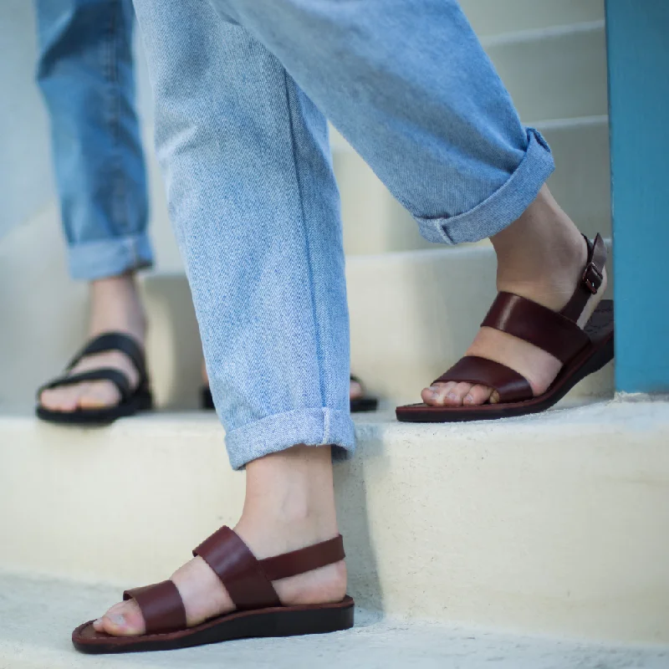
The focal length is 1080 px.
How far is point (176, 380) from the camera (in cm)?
162.6
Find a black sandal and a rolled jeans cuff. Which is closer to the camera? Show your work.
Black sandal: pixel (354, 401), depth: about 136.0 cm
Rolled jeans cuff: pixel (496, 201), depth: about 95.8 cm
Depths: 95.8 < 136.0
Closer to the camera: rolled jeans cuff
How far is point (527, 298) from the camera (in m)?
1.170
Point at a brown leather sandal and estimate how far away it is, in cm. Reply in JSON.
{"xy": [240, 589], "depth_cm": 102.8}
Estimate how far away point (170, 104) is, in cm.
105.2
